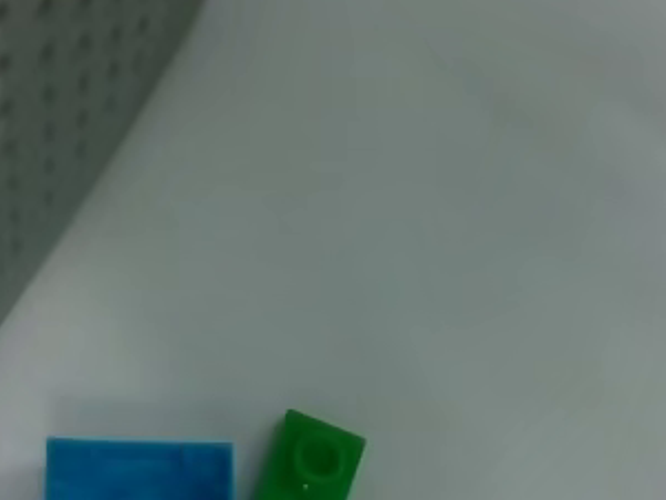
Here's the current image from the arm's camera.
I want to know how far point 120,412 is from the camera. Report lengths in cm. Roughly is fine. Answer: 24 cm.
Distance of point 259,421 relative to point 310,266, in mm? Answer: 33 mm.
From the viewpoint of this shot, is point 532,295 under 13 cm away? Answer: No.
